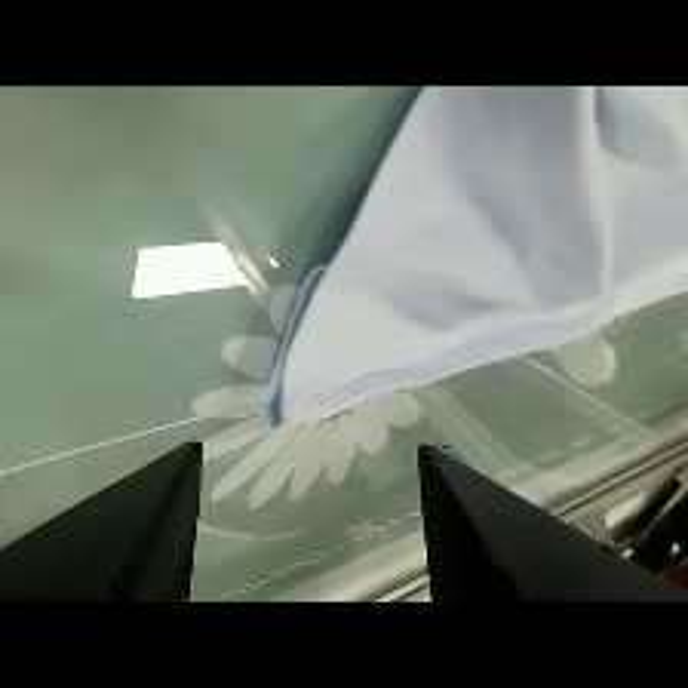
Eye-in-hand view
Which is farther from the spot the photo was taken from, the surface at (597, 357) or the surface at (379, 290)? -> surface at (597, 357)
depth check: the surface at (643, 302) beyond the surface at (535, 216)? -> Yes
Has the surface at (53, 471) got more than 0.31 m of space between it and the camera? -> No
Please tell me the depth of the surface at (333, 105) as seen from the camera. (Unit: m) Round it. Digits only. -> 0.18
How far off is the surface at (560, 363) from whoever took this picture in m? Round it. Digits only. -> 0.36
